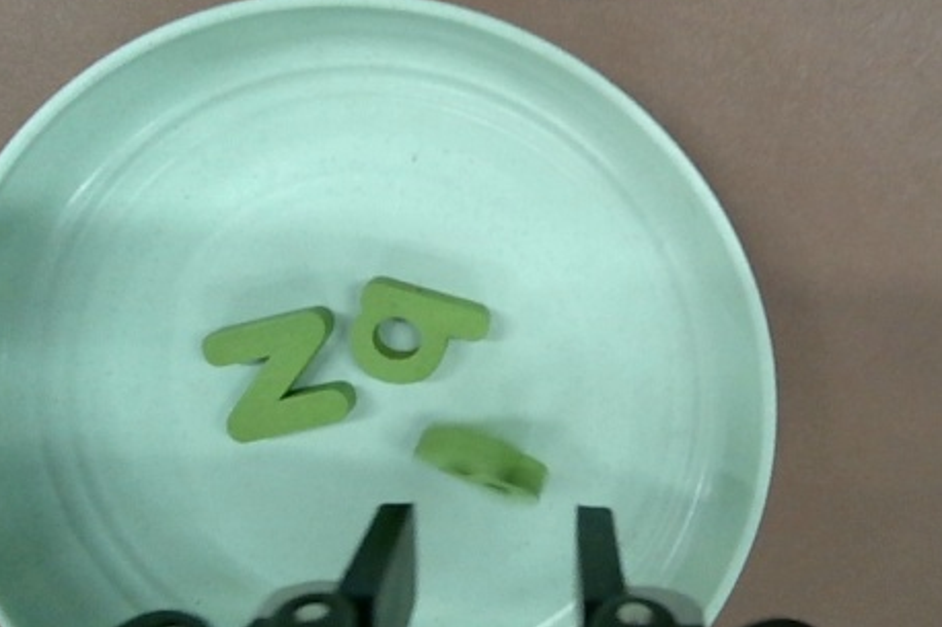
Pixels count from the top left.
L/R of the plate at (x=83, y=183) w.r.t. gripper: left
the plate distance along gripper axis: 0.03 metres
